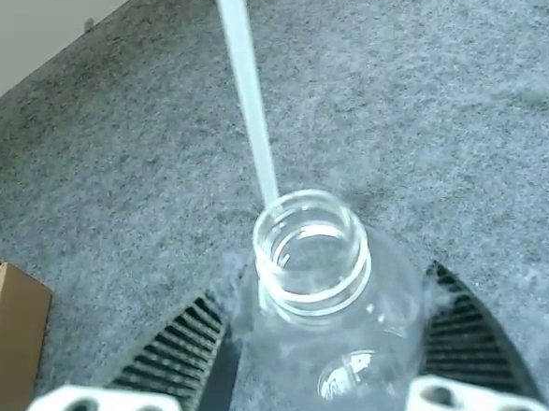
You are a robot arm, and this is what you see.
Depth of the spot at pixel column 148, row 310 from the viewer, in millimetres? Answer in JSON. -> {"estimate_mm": 243}
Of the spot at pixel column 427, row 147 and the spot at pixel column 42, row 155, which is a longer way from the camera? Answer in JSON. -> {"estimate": "spot at pixel column 42, row 155"}
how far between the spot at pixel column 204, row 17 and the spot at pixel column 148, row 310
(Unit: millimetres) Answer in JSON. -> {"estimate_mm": 283}
